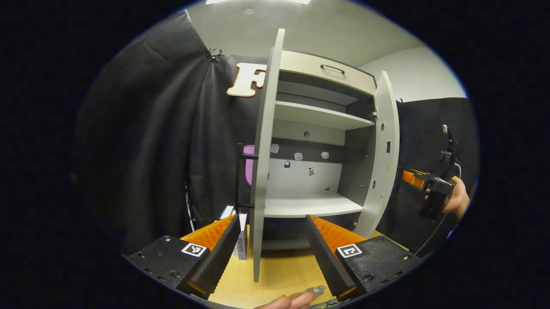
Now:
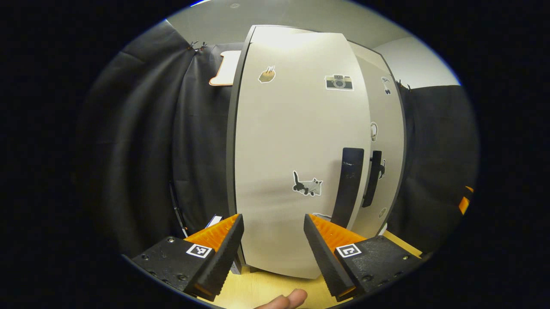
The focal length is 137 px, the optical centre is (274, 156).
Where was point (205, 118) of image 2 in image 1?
[221, 123]
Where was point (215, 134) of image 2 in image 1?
[230, 137]
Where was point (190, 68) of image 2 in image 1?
[208, 75]
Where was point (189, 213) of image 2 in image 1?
[199, 205]
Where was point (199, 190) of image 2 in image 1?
[211, 184]
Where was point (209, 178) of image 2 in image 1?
[221, 174]
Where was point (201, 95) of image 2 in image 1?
[217, 102]
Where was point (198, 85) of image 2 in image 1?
[215, 92]
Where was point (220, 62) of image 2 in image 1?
[236, 73]
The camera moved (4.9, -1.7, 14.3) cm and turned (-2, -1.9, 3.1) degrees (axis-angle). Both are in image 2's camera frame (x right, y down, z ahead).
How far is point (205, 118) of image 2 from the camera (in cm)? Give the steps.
In image 1: (221, 123)
Lens distortion: too large to triangulate
Depth by eye ≈ 60.4 cm
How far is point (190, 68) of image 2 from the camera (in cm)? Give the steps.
In image 1: (208, 75)
Lens distortion: too large to triangulate
Depth by eye ≈ 53.5 cm
